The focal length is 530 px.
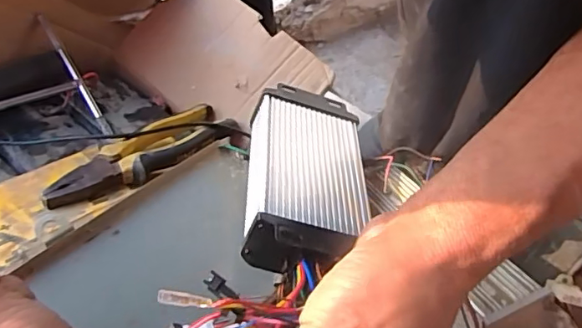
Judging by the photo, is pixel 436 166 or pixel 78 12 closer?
pixel 436 166

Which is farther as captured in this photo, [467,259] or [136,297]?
[136,297]

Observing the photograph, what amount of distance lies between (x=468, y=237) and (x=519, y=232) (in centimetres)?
2.0

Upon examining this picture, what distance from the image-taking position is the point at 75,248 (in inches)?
14.53

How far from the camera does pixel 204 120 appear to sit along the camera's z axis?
53.1cm

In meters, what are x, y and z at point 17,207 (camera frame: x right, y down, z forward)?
(-0.214, 0.034, 0.417)

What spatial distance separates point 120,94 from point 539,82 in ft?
1.536

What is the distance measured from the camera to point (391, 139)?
426 millimetres

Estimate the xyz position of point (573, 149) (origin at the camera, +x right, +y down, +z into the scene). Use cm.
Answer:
(11.6, -0.6, 21.9)

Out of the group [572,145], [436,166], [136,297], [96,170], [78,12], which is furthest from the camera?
[78,12]

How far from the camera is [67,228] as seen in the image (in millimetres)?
371

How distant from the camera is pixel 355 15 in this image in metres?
1.154

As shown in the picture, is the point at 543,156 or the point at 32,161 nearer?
the point at 543,156

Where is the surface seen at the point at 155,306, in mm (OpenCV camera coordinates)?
(-94, 99, 370)

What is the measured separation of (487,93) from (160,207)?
253 mm

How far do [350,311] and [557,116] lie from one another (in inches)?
4.78

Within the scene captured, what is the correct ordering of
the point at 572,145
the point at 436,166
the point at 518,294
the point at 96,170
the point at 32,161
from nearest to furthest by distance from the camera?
the point at 572,145, the point at 518,294, the point at 436,166, the point at 96,170, the point at 32,161

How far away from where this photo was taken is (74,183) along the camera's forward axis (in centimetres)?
43.1

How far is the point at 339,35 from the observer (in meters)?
1.189

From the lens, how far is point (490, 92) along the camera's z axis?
0.966 ft

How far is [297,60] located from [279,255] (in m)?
0.257

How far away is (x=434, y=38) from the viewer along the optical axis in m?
0.297

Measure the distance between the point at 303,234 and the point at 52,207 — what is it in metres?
0.209
